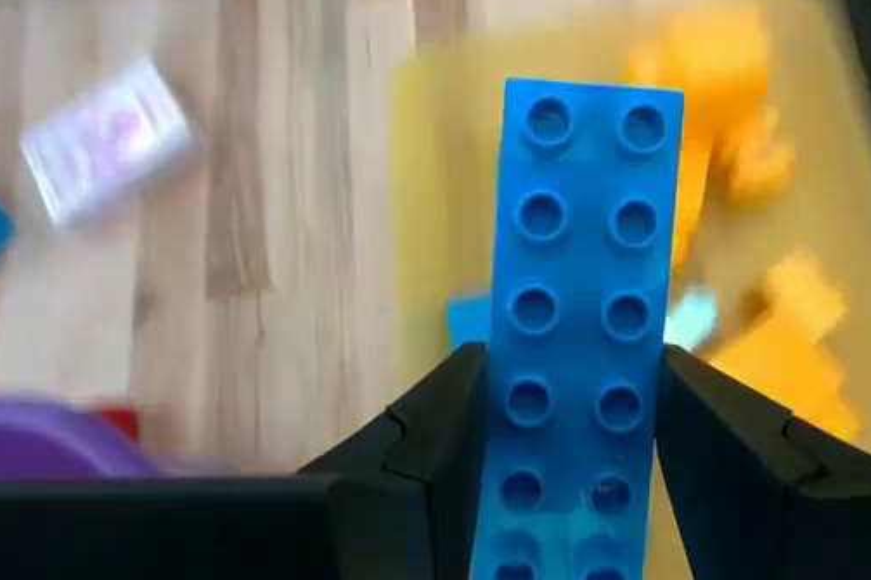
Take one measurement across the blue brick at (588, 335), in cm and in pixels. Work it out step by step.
True span: about 3.0 cm
Edge pixels: (490, 328), (663, 342)
Span in the image = sqrt((663 - 490)^2 + (342 - 328)^2) = 174 px
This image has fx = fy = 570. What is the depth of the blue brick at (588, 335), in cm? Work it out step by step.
Depth = focal length * true span / span in the image = 570 * 3.0 / 174 = 9.8 cm
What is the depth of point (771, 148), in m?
0.25
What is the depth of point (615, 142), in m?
0.10
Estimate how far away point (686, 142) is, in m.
0.25
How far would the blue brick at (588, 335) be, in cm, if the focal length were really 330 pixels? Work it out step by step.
Depth = focal length * true span / span in the image = 330 * 3.0 / 174 = 5.7 cm
